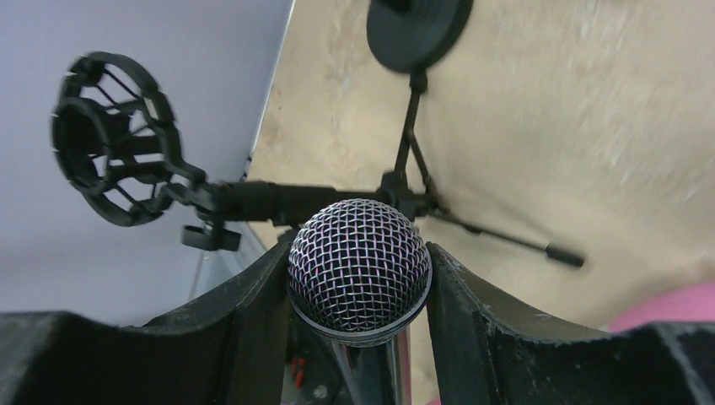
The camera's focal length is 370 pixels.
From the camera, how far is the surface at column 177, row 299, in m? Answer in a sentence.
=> In this image, the depth of the surface at column 177, row 299 is roughly 0.707 meters.
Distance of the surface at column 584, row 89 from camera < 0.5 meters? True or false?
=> True
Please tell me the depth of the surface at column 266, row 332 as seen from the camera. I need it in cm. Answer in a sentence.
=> From where the picture was taken, the surface at column 266, row 332 is about 10.0 centimeters away.
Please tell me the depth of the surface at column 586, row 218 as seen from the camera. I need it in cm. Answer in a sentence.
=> Seen from the camera, the surface at column 586, row 218 lies at a depth of 22.9 centimeters.
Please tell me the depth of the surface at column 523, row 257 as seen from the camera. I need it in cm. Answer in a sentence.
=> From where the picture was taken, the surface at column 523, row 257 is about 25.8 centimeters away.
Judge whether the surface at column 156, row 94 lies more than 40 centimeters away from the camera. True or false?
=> False
